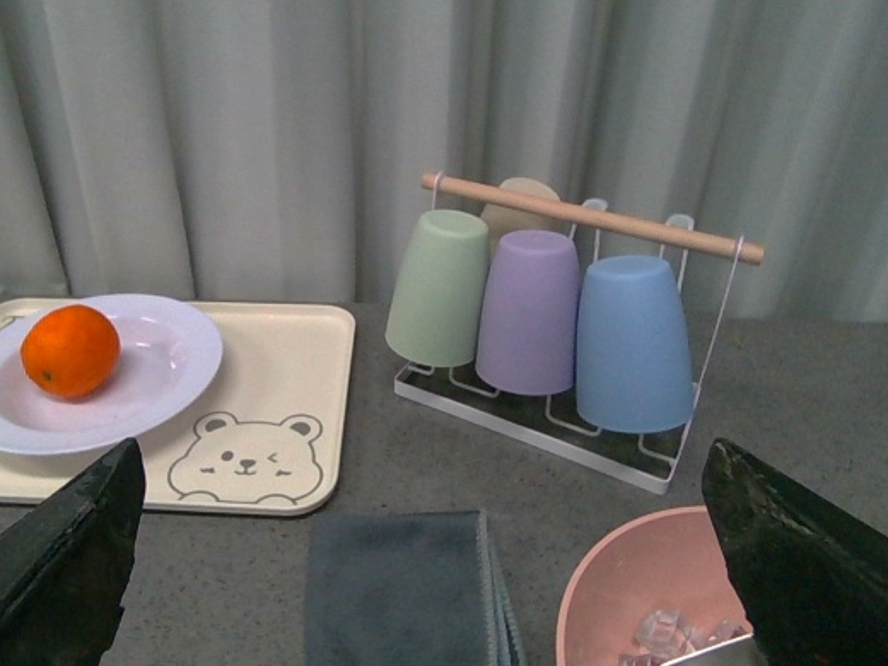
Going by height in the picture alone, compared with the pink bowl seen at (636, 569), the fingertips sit higher.
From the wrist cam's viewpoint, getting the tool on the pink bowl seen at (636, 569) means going down.
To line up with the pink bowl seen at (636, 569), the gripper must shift right.
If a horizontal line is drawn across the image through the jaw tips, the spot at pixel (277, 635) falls below it.
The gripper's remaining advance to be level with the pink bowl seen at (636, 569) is 6.2 in.
